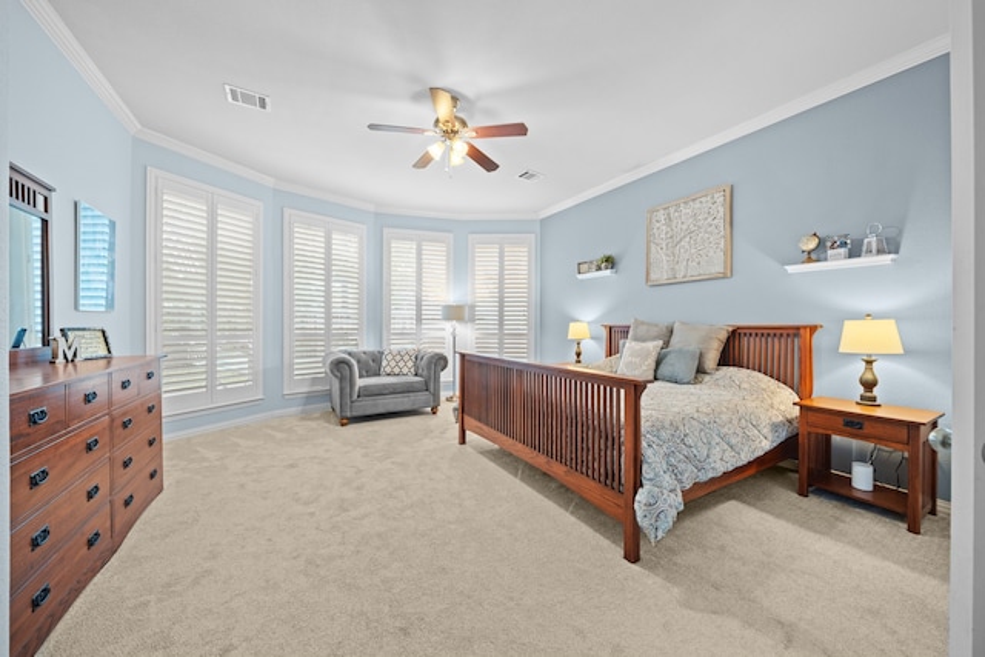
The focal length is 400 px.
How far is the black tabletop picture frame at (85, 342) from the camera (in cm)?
244.7
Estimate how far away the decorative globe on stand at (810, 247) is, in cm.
299.8
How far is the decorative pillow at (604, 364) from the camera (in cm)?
398.8
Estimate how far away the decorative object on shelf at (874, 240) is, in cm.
266.4
